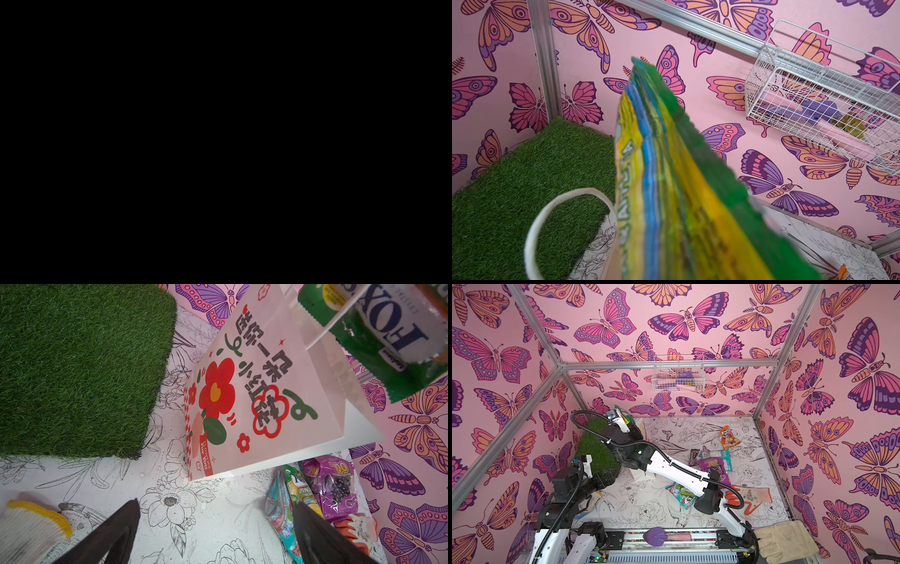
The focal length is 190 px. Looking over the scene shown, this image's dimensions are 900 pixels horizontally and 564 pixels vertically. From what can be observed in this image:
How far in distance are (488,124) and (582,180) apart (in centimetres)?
24.8

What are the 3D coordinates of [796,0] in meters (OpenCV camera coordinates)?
(0.233, -0.251, 0.360)

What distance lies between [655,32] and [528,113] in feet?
1.429

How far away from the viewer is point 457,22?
13.44 inches

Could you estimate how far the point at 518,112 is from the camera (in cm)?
52.4

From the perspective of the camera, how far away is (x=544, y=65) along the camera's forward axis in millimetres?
528

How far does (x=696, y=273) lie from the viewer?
7.0cm

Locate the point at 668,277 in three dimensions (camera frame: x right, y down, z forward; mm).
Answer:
(-3, 49, 70)

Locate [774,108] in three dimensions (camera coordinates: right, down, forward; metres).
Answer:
(0.171, -0.051, 0.324)

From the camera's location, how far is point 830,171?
539mm

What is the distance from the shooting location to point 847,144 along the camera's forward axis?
0.983ft

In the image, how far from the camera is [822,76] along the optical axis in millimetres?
379

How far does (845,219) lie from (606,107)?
873 millimetres

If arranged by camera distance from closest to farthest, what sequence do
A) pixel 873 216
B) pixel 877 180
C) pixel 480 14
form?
pixel 480 14 < pixel 877 180 < pixel 873 216

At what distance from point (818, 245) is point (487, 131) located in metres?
0.959

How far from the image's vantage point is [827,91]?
1.309 ft

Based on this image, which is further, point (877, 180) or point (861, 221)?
point (861, 221)

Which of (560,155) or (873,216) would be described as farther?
(873,216)

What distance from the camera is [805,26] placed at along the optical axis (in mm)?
377

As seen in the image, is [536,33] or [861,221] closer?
[536,33]

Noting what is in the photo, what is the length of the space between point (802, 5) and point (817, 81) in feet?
0.461

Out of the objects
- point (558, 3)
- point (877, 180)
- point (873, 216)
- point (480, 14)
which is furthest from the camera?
point (873, 216)

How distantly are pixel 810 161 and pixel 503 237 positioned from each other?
0.756m
